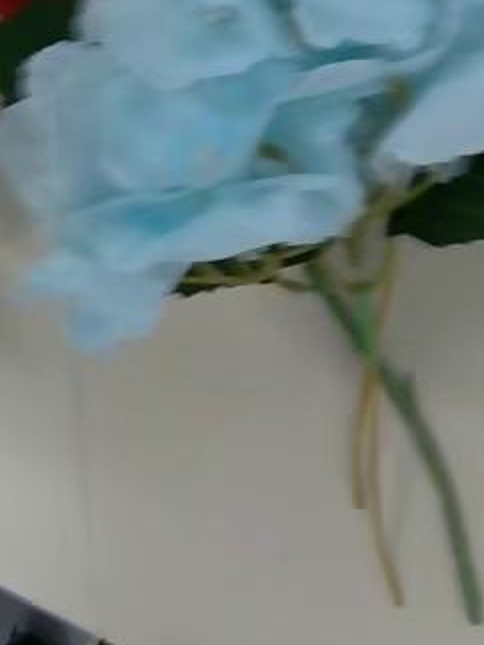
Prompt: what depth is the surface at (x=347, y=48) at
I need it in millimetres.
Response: Around 170 millimetres.

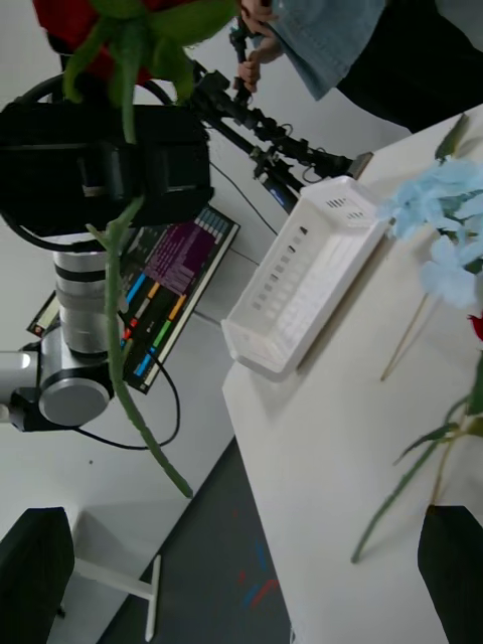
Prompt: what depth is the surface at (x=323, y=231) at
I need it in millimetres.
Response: Around 893 millimetres.

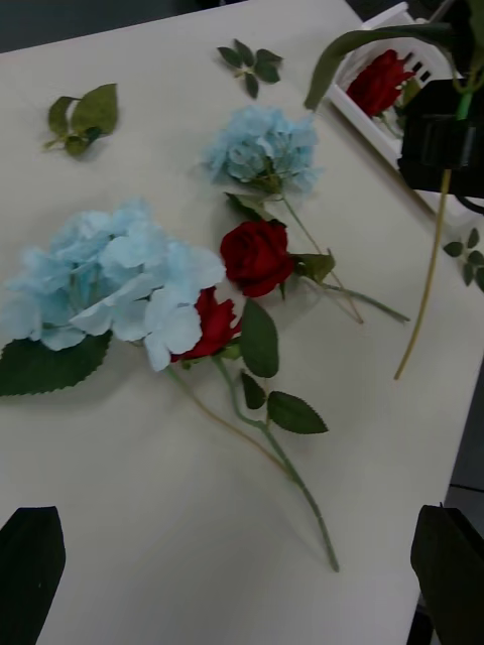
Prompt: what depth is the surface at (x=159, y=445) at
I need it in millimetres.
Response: Around 346 millimetres.

